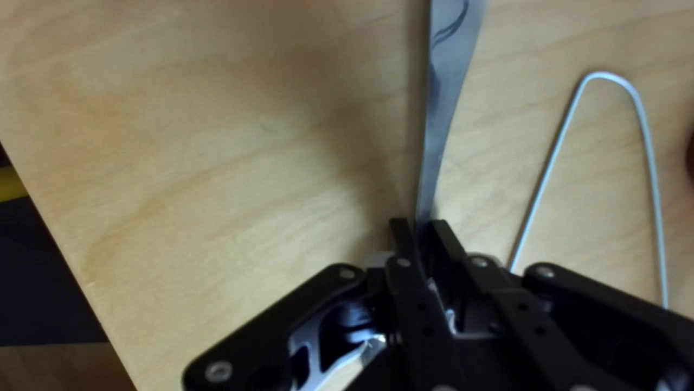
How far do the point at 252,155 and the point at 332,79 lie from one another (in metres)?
0.045

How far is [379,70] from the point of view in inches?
6.28

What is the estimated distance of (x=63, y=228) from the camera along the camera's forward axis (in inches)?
6.53

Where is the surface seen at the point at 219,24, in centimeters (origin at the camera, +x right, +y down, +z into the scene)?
(-5.0, -6.6, 15.2)

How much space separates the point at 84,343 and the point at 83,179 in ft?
3.487

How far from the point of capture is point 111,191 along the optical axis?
0.537 feet

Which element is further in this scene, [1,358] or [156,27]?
[1,358]

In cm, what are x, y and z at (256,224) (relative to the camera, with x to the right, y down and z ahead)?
(-4.0, 1.1, 17.0)

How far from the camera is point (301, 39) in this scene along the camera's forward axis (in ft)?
0.509

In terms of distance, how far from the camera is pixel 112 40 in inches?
5.96

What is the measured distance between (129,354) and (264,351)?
126 mm

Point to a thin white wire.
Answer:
[548,168]

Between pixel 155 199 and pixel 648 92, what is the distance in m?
0.211

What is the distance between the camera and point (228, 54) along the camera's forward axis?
0.155m

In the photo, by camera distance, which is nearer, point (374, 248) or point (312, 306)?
point (312, 306)

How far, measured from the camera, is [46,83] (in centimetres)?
15.4

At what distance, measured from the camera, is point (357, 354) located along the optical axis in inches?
4.83

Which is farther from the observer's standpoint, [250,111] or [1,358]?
[1,358]
